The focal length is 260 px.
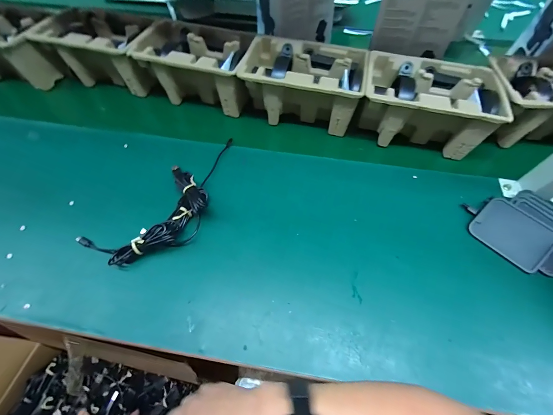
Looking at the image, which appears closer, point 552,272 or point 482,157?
point 552,272

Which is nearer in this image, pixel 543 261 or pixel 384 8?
pixel 543 261

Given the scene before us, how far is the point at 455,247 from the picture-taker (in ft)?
1.269

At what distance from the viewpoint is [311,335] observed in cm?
32.3

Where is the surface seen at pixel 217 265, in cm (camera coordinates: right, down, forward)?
(-8.7, 8.6, 37.9)

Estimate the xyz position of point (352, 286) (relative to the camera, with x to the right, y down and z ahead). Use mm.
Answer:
(106, 110, 357)

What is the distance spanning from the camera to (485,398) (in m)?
0.287

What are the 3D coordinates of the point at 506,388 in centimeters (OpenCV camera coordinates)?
(26.7, 20.9, 29.4)

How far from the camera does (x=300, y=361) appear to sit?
12.09 inches

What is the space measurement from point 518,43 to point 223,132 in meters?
0.739

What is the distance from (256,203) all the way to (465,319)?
1.096ft

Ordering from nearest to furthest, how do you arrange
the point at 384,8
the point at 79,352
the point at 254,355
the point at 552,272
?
the point at 254,355 < the point at 552,272 < the point at 79,352 < the point at 384,8

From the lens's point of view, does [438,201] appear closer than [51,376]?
Yes

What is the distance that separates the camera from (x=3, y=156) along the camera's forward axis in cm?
49.4

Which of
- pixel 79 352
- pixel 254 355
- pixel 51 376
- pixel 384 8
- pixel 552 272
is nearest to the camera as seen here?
pixel 254 355

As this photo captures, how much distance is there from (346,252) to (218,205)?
215mm

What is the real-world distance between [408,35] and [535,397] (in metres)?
0.589

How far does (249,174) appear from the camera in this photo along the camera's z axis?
441 millimetres

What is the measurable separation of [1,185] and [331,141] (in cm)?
65.3

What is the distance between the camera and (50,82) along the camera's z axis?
0.586 meters

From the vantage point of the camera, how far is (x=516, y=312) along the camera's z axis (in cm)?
34.2

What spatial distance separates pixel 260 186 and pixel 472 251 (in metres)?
0.342

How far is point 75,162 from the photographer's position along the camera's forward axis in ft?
1.830
